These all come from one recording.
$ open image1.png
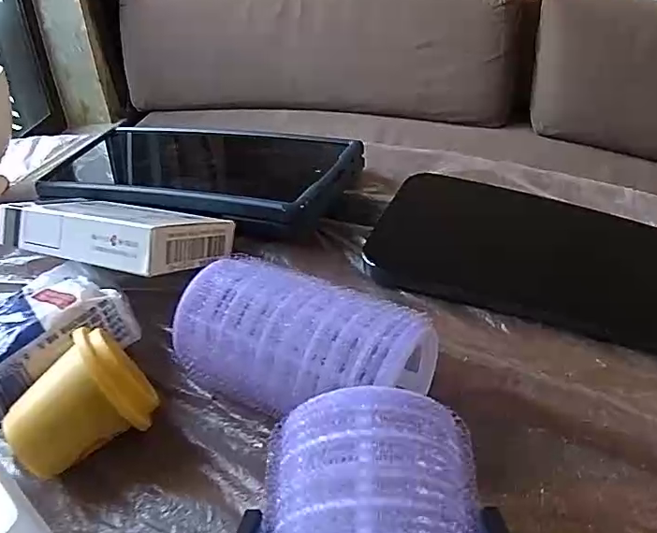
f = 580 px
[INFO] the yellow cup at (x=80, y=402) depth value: 14.5 cm
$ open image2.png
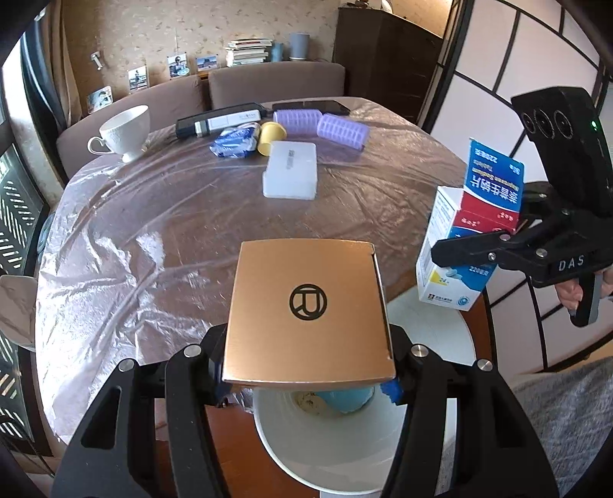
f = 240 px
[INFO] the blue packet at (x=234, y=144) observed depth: 24.6 cm
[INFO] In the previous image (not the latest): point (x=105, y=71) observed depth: 136.5 cm
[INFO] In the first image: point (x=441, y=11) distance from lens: 108.2 cm
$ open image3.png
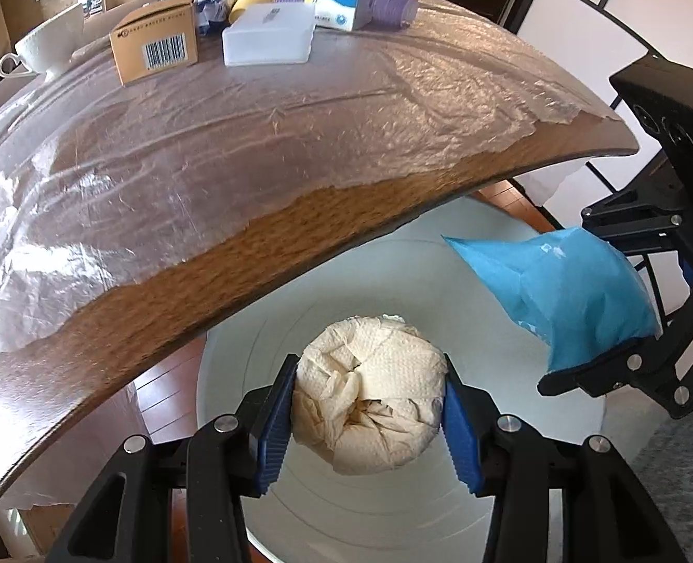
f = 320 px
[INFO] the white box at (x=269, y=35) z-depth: 13.3 cm
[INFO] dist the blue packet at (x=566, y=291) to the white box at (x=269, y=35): 19.7 cm
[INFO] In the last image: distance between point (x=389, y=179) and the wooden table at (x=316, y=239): 3.9 cm
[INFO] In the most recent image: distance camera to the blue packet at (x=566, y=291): 10.9 cm
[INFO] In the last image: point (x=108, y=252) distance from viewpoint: 8.9 cm
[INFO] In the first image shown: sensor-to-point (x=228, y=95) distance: 134.0 cm
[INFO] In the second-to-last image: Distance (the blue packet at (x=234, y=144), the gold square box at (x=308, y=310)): 24.2 cm
